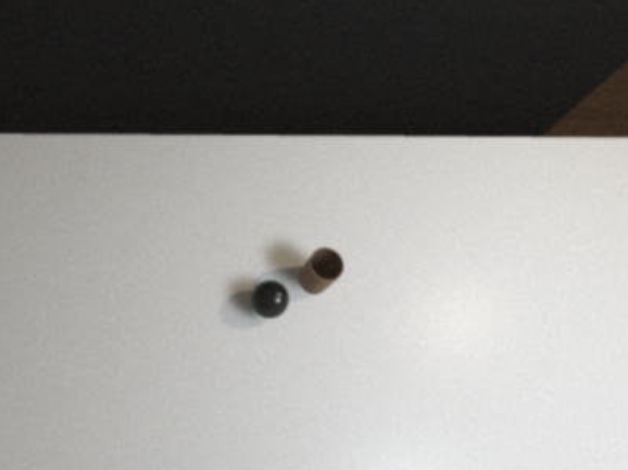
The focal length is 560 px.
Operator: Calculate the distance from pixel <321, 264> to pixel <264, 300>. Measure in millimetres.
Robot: 92mm
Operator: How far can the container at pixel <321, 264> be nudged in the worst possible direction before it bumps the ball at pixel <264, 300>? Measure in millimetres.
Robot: 25mm
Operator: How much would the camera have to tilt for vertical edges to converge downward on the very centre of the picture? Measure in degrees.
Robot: 30 deg
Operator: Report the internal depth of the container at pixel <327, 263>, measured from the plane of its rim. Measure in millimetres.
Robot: 46mm
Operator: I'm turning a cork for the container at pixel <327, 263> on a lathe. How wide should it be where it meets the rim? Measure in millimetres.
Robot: 35mm
